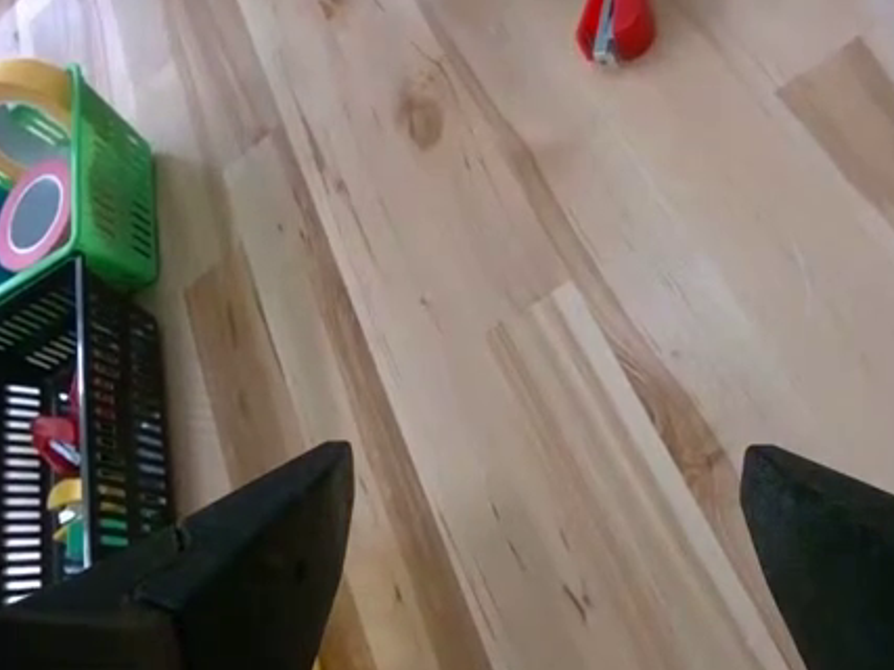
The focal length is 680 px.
Relative to where the jaws point in the wrist view, the green bin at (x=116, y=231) is 0.3 inches up.
The distance between the camera and the pink tape roll comes out to 13.0 inches.
In this image, the green bin sits on the gripper's left.
To line the gripper up with the pink tape roll, it needs to move 9.3 inches to the left.
Along the gripper's pointing direction, the green bin lies ahead of the fingertips by 9.2 inches.
In the wrist camera image, pointing straight at the pink tape roll requires the gripper to move up.
